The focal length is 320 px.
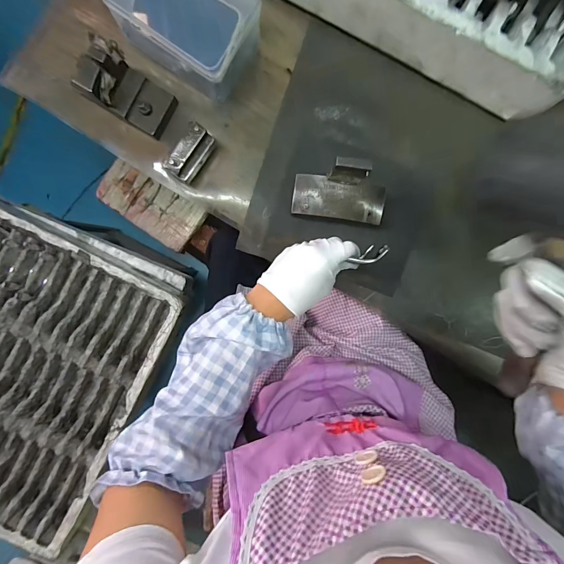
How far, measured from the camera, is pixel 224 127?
46.3cm

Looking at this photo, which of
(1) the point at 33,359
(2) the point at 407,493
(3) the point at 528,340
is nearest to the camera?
(2) the point at 407,493

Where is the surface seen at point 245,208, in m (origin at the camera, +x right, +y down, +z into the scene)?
(-0.053, -0.107, 0.469)

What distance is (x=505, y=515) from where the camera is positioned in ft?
0.756

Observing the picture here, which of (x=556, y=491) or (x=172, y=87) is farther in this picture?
(x=172, y=87)

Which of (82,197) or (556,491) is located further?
(82,197)

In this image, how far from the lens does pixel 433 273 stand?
47.0 cm

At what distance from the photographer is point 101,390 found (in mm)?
653

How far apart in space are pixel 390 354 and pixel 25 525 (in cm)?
74.1

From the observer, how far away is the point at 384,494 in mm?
219

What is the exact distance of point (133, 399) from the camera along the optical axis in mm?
596

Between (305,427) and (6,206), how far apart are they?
0.766 metres

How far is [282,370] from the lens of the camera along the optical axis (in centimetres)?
51.4

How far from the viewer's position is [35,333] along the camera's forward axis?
1.985 ft

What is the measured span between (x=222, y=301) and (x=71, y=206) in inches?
47.66

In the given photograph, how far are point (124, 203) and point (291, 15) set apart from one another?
0.623 metres

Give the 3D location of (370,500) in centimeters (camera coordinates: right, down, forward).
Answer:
(6.0, 14.9, 21.8)

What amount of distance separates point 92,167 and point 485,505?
1525mm

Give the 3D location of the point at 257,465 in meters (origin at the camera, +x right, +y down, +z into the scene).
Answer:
(-0.022, 0.163, 0.284)

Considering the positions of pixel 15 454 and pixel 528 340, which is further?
pixel 15 454

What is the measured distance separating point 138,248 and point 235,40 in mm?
1008

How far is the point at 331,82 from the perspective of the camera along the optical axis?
18.07 inches

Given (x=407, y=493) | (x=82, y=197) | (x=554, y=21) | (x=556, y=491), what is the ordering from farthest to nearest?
(x=82, y=197) > (x=554, y=21) > (x=556, y=491) > (x=407, y=493)
